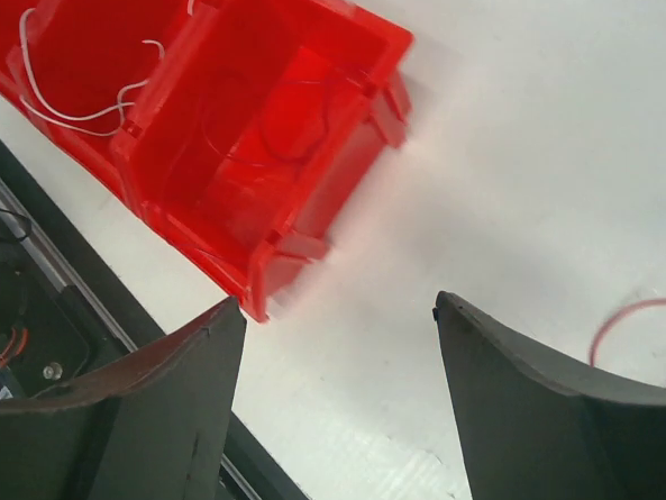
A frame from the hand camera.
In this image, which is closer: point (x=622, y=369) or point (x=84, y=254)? point (x=622, y=369)
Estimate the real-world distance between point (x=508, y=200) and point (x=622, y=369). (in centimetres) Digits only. 11.3
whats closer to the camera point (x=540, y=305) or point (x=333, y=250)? point (x=540, y=305)
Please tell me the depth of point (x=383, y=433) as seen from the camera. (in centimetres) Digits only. 27.2
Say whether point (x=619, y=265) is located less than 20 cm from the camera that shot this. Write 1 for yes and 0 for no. 0
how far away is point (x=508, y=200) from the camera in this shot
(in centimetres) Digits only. 26.5
